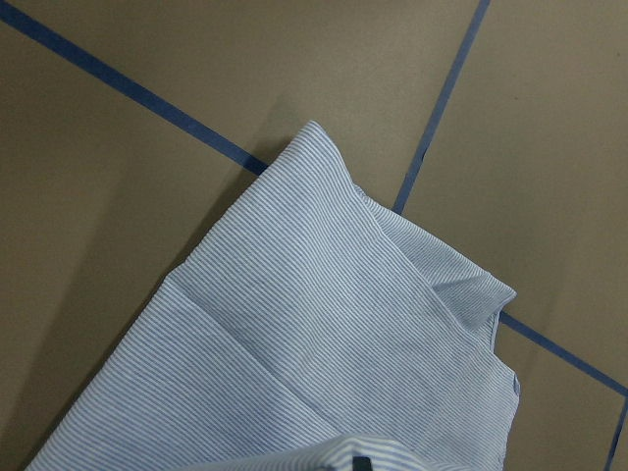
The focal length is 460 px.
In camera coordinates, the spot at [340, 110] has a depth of 33 cm.
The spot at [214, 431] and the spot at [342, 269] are 13 cm apart.
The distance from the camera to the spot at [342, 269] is 32 cm.
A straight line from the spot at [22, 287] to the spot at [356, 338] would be 21 cm long.
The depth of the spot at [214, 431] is 28 cm.
